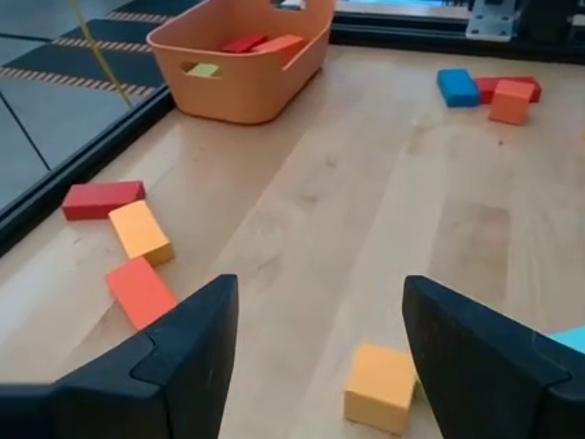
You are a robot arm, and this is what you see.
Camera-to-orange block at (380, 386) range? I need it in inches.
It's roughly 8.2 inches from the lens.
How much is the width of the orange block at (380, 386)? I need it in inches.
Looks like 1.2 inches.
